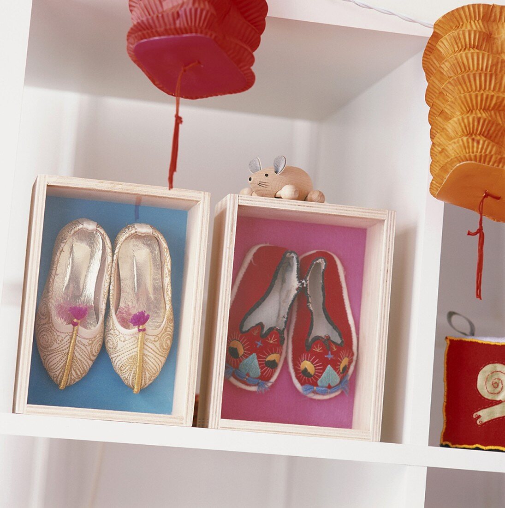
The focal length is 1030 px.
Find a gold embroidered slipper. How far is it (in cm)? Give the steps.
Location: (140, 306)
Edges: (137, 391), (141, 224)
Span in the image = √((141 − 137)² + (391 − 224)²) = 167 px
True span ≈ 17.7 cm
Distance = focal length × true span / span in the image = 1030 × 17.7 / 167 = 109.2 cm
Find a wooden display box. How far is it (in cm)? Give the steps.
Location: (184, 299)
Edges: (109, 419), (125, 183)
Span in the image = √((125 − 109)² + (419 − 183)²) = 237 px
True span ≈ 24.8 cm
Distance = focal length × true span / span in the image = 1030 × 24.8 / 237 = 107.8 cm
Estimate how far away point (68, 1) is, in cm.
108.8
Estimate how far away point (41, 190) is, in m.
1.062
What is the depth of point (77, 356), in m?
1.080
